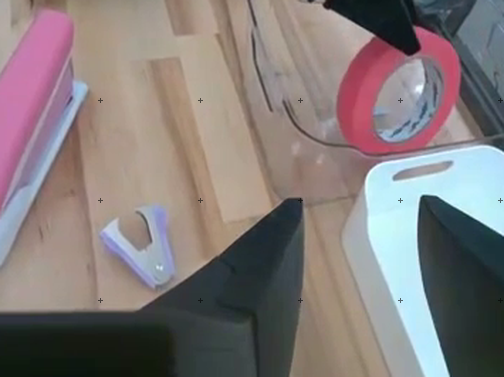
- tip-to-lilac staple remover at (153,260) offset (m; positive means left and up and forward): (0.126, -0.134, 0.170)
